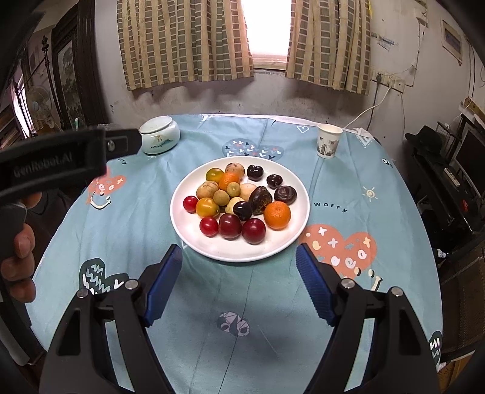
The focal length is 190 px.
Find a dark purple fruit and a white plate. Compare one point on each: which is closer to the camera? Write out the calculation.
Dark purple fruit: pixel (285, 193), depth ≈ 34.5 cm
White plate: pixel (236, 251), depth ≈ 28.8 cm
Depths: 28.8 < 34.5
Closer to the camera: white plate
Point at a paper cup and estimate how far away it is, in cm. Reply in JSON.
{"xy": [329, 133], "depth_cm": 41.2}
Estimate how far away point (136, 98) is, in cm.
111.6
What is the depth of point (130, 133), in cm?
10.0
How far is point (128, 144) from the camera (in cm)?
9.9
